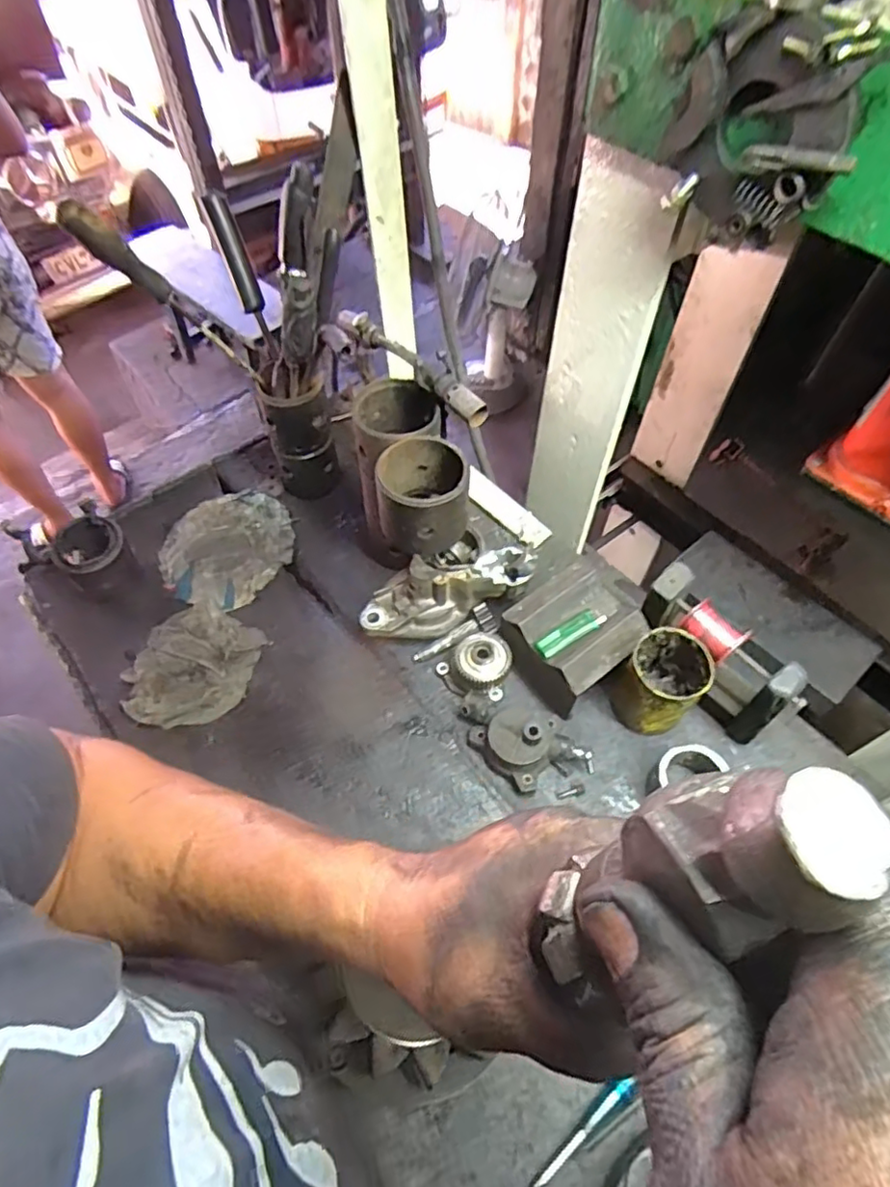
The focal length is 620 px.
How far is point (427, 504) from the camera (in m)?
0.590
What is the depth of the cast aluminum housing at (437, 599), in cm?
72.3
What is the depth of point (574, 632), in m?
0.657
